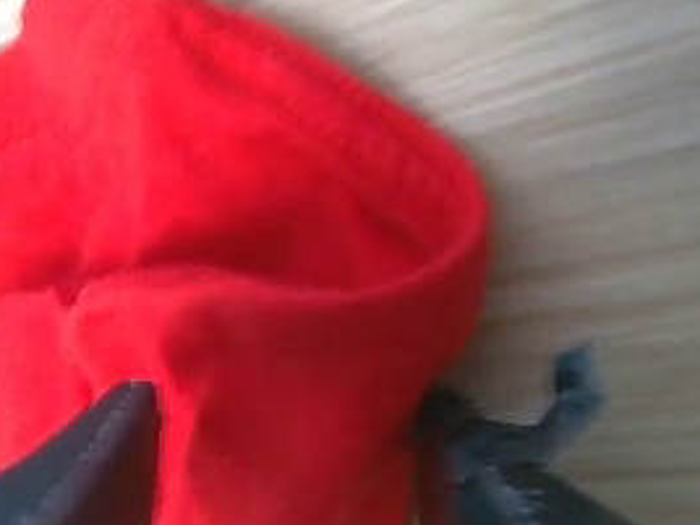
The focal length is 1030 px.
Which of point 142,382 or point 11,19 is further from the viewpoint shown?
point 11,19

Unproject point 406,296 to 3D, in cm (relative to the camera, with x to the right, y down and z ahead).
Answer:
(0.7, 0.4, 13.5)

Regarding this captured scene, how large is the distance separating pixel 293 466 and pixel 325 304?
0.023 m

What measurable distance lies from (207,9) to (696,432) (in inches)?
3.61

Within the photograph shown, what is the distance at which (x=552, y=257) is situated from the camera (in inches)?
5.39

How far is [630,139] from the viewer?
0.130 meters

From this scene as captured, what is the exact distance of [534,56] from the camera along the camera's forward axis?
0.136 metres

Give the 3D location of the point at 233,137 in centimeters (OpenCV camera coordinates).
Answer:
(-1.7, -1.9, 15.2)

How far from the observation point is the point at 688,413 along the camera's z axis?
0.421 feet

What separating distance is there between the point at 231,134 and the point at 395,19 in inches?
1.15

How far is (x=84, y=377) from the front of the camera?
0.168 meters

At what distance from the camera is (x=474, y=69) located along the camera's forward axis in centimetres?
14.1

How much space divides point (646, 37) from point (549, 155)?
19 mm

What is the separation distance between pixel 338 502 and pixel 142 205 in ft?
0.178

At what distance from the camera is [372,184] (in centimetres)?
14.5

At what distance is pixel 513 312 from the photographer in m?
0.141

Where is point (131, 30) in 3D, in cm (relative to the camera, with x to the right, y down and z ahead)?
(-3.4, -3.6, 15.8)

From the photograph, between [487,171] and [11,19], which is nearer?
[487,171]

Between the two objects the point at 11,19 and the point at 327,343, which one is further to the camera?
the point at 11,19

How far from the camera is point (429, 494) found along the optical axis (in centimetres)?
14.3

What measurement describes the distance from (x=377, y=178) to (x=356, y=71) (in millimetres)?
17
